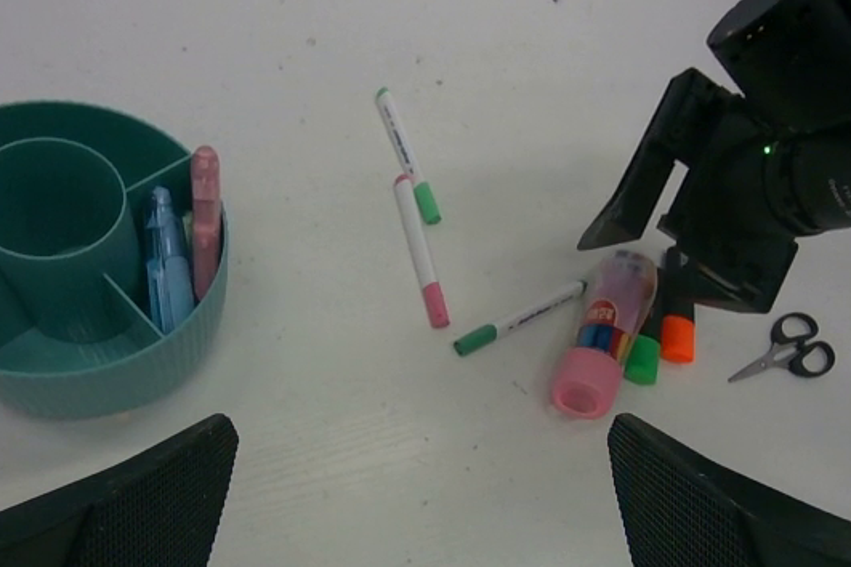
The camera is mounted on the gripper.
Turn the image upside down: which of the green-capped pen seen at (403, 154) or the pink-capped pen seen at (420, 253) would now appear lower?
the green-capped pen

Rejecting the object shown higher in the frame, which of the pink-capped pen seen at (420, 253) or the green-capped pen seen at (403, 154) would be chosen?
the pink-capped pen

